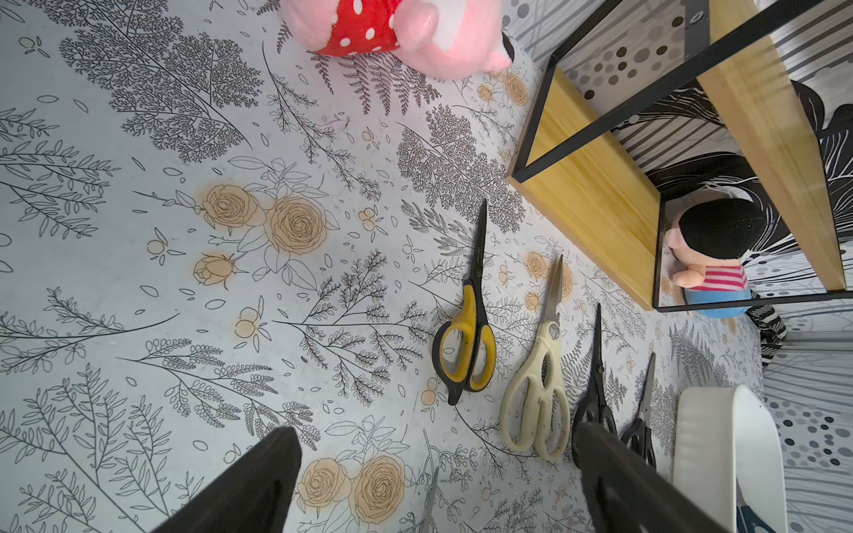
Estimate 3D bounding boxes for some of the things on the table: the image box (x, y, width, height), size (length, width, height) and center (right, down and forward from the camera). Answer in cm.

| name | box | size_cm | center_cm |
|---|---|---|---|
| yellow and black scissors | [432, 200, 64, 205] | [14.9, 6.8, 1.6] | [2.8, 2.7, 25.7] |

